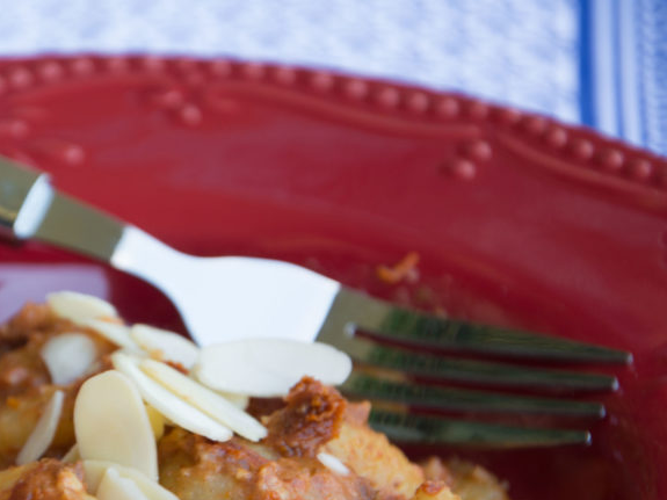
The length of the fork tine at (463, 334) is about 4.5 cm.
The breadth of the fork tine at (463, 334) is about 0.4 cm.
The true length of the sliced almond at (269, 366), not its pixel size, is 2.3 cm.
